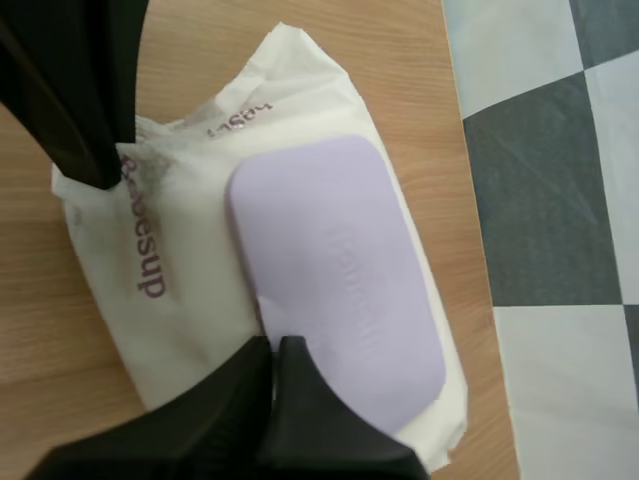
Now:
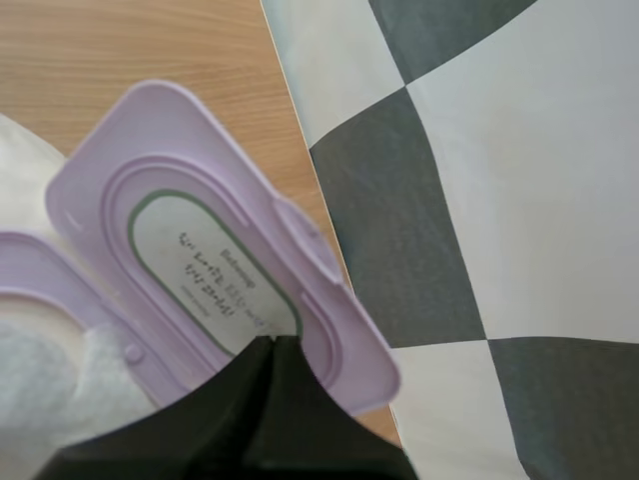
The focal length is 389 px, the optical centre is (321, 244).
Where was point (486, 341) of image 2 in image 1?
[622, 306]
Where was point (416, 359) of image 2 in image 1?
[538, 318]
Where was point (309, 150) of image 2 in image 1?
[462, 121]
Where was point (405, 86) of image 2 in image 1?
[584, 71]
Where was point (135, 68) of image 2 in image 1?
[349, 23]
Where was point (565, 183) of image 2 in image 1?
out of view
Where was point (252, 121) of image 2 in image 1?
[424, 86]
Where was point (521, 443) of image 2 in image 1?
out of view
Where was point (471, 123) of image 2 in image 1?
out of view
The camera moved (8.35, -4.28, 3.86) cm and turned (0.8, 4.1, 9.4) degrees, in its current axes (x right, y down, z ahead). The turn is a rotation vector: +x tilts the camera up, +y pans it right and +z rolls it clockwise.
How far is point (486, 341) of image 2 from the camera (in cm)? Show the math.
Same point in image 1: (622, 306)
Lens distortion: small
Corrected for the turn = (622, 306) rotated by (-0.8, -4.1, -9.4) degrees = (586, 263)
Parallax in x = 586 − 486 = 100 px
Pixels from centre = 586 − 321 = 265 px
Depth = (focal length × move right − pixels from centre × move ahead) ÷ parallax = (389 × 8.35 − 265 × 3.86) ÷ 100 = (3248.15 − 1022.9) ÷ 100 = 2225.25 ÷ 100 = 22.3 cm
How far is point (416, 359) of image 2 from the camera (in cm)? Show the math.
Same point in image 1: (538, 318)
Lens distortion: small
Corrected for the turn = (538, 318) rotated by (-0.8, -4.1, -9.4) degrees = (512, 288)
Parallax in x = 512 − 416 = 96 px
Pixels from centre = 512 − 321 = 191 px
Depth = (focal length × move right − pixels from centre × move ahead) ÷ parallax = (389 × 8.35 − 191 × 3.86) ÷ 96 = (3248.15 − 737.26) ÷ 96 = 2510.89 ÷ 96 = 26.2 cm
